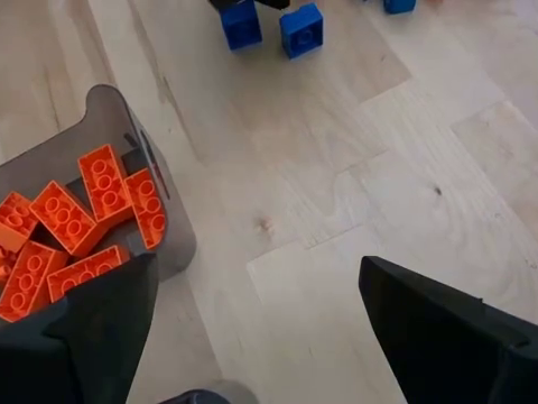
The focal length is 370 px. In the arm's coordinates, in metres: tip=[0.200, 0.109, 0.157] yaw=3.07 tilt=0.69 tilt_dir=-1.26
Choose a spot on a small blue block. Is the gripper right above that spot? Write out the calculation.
Small blue block: at (300, 23)
Spot straight below the gripper: (311, 291)
Error right in the image ≈ 0.006 m (measured parallel to the ground, though from here the point appears left of the landing spot)
Error up in the image ≈ 0.214 m
Image right, in the arm's axes = (cos(yaw), sin(yaw)) = (cos(3.07), sin(3.07)) = (-0.997, 0.072)
Image up, in the arm's axes = (-sin(yaw), cos(yaw)) = (-0.072, -0.997)
Move = error right · image right + error up · image up = 0.006 · (-0.997, 0.072) + 0.214 · (-0.072, -0.997) = (-0.021, -0.213) m
New position = tip + move = (0.200, 0.109) + (-0.021, -0.213) = (0.179, -0.104) m
Length of the move = √((-0.021)² + (-0.213)²) = 0.214 m
Lined up (within 0.02 m)? 0.214 ≥ 0.02, so no
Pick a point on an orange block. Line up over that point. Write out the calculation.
Orange block: at (42, 259)
Spot straight below the gripper: (311, 291)
Error right in the image ≈ -0.208 m
Error up in the image ≈ 0.024 m
Image right, in the arm's axes = (cos(yaw), sin(yaw)) = (cos(3.07), sin(3.07)) = (-0.997, 0.072)
Image up, in the arm's axes = (-sin(yaw), cos(yaw)) = (-0.072, -0.997)
Move = error right · image right + error up · image up = -0.208 · (-0.997, 0.072) + 0.024 · (-0.072, -0.997) = (0.206, -0.039) m
New position = tip + move = (0.200, 0.109) + (0.206, -0.039) = (0.406, 0.070) m
Length of the move = √(0.206² + (-0.039)²) = 0.210 m
Lined up to begin with (within 0.02 m)? 0.210 ≥ 0.02, so no
